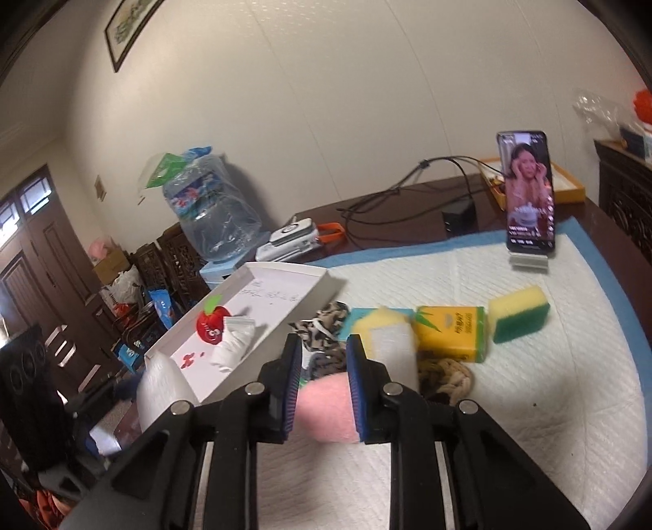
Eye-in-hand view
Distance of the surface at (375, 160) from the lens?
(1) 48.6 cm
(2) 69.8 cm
2
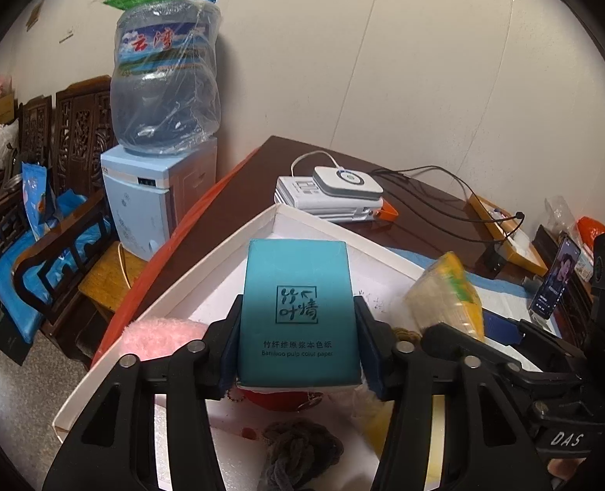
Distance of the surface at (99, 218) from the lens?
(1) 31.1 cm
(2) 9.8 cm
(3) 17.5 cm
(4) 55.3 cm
4
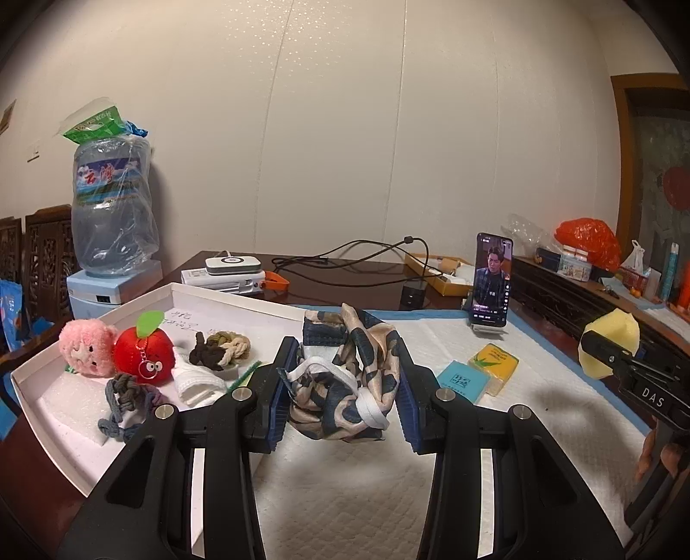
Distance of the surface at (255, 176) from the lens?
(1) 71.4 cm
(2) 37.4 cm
1
